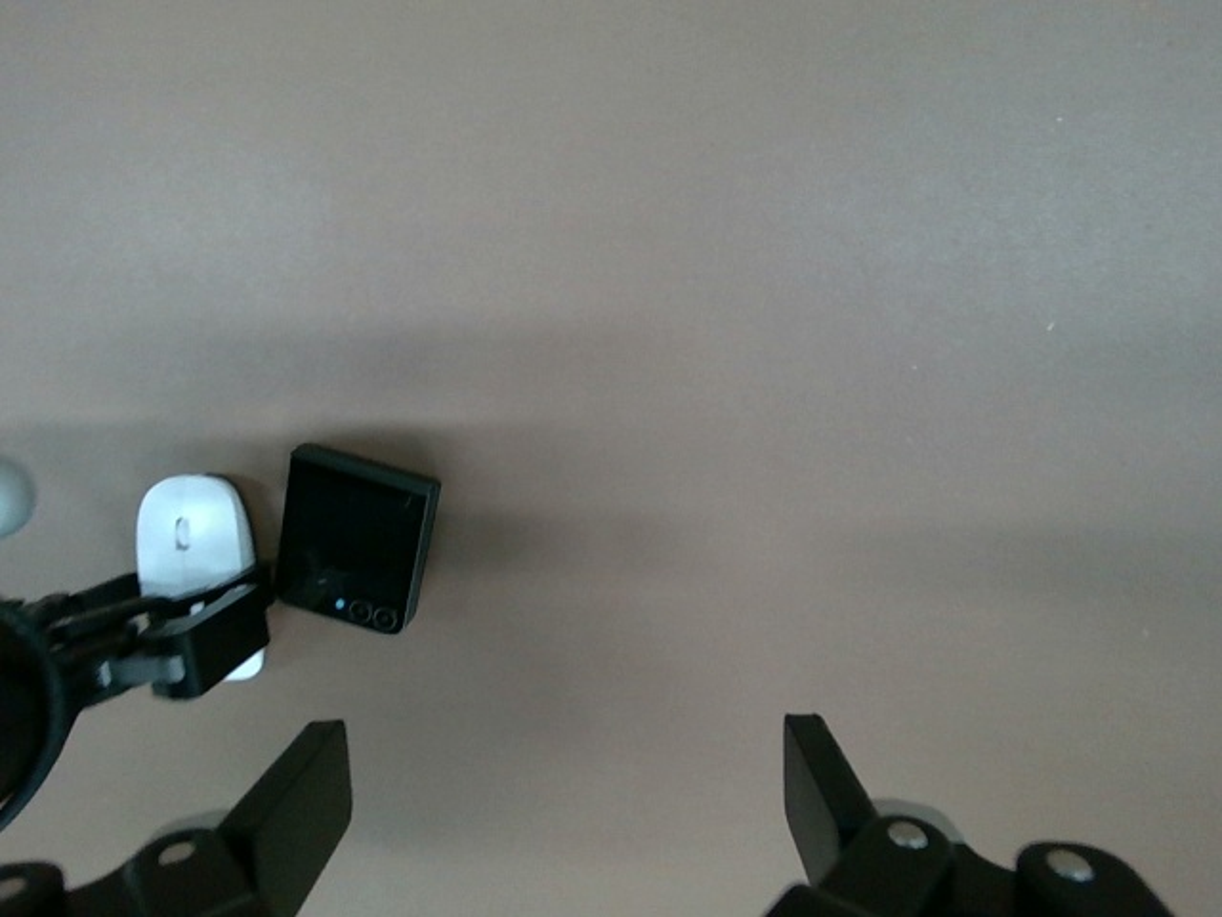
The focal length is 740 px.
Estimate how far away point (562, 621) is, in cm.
37.2
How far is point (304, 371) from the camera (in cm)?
35.9
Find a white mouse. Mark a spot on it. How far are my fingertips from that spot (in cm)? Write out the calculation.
Where the fingertips would meet: at (567, 730), depth ≈ 16.4 cm
White mouse: at (193, 526), depth ≈ 36.2 cm
Forward = object depth − fingertip depth = 36.2 − 16.4 = 19.8 cm
Right of the fingertips ≈ -19.7 cm
Down from the fingertips ≈ -2.8 cm
Distance = √(forward² + right² + down²) = √(19.8² + (-19.7)² + (-2.8)²) = 28.1 cm
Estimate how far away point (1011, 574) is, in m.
0.339
